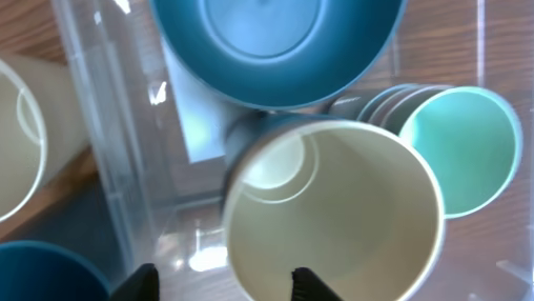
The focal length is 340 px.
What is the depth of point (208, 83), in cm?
22.5
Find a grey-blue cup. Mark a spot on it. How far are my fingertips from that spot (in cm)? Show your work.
Where the fingertips would meet: at (225, 279), depth: about 9.5 cm
Grey-blue cup: at (276, 32), depth: about 28.5 cm
Forward = object depth - fingertip depth = 28.5 - 9.5 = 19.0 cm
Right of the fingertips: about 4.1 cm
Down from the fingertips: about -13.9 cm
Straight-line distance = sqrt(forward^2 + right^2 + down^2) = sqrt(19.0^2 + 4.1^2 + (-13.9)^2) = 23.9 cm
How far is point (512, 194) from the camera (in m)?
0.373
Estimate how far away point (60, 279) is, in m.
0.272
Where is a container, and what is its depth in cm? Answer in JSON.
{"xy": [471, 41], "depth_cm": 32.9}
